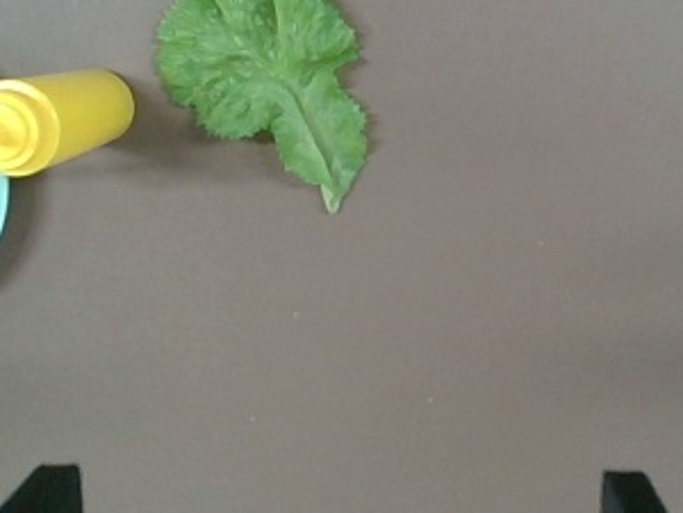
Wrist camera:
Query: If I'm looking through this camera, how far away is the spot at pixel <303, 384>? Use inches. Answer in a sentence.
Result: From the viewpoint of this photo, the spot at pixel <303, 384> is 23.9 inches away.
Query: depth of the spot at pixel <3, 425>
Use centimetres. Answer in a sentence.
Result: The spot at pixel <3, 425> lies at roughly 63.1 centimetres from the camera.
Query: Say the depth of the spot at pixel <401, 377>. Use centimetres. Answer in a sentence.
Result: The estimated depth of the spot at pixel <401, 377> from the camera is 60.2 centimetres.
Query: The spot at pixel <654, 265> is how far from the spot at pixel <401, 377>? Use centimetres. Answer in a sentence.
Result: The estimated distance from the spot at pixel <654, 265> to the spot at pixel <401, 377> is 18.4 centimetres.
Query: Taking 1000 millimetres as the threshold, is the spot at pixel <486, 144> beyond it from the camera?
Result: no
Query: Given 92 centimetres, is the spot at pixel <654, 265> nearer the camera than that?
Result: yes
